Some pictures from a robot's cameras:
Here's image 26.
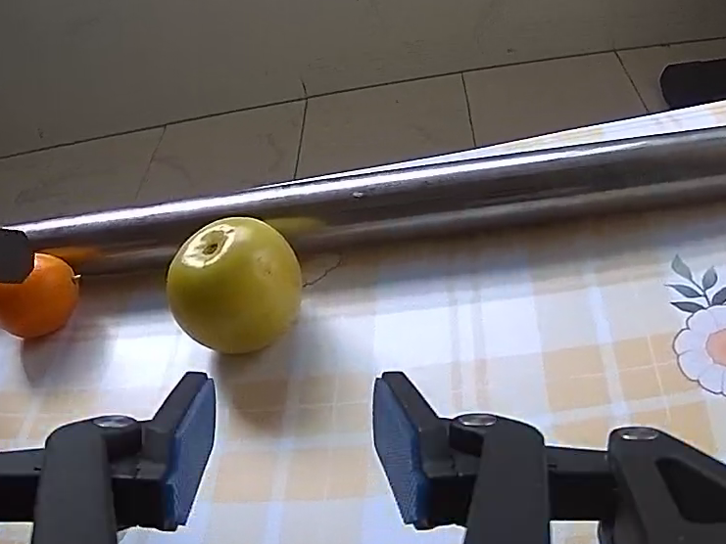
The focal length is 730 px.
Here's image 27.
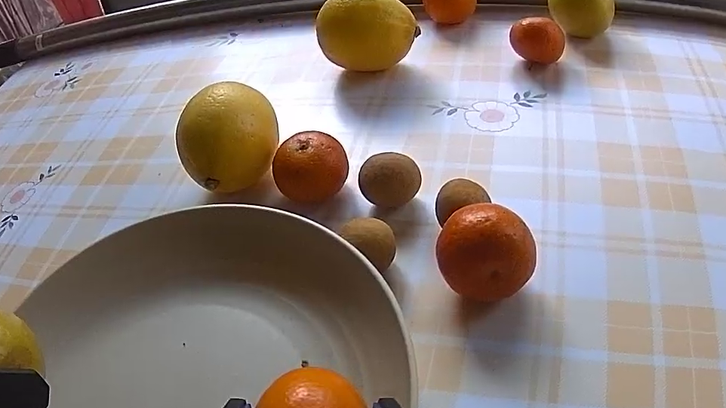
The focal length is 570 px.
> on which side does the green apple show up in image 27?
Right
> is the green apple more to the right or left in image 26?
Left
